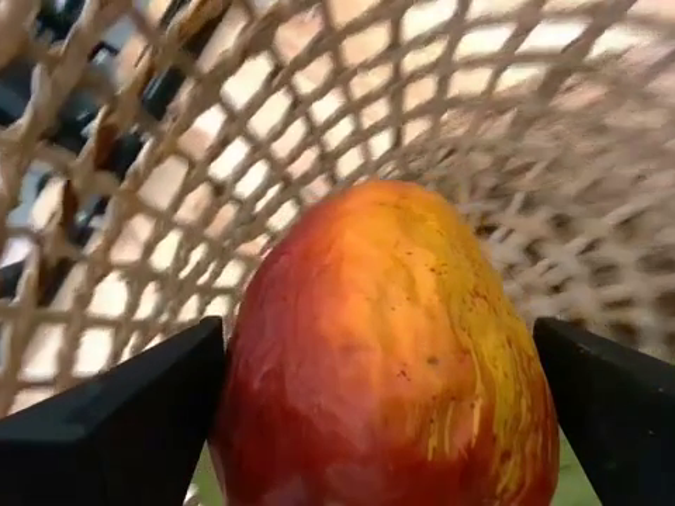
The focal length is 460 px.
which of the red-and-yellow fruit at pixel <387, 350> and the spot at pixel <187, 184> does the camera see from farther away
Farther: the spot at pixel <187, 184>
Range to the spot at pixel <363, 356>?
The spot at pixel <363, 356> sits about 7.5 centimetres away.
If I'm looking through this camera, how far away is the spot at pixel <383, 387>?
7.3 centimetres, roughly.
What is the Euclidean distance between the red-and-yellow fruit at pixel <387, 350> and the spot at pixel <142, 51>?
Close to 12.2 centimetres.
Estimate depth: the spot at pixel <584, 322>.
Looks like 17.5 centimetres.
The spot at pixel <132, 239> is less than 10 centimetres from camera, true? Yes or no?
No
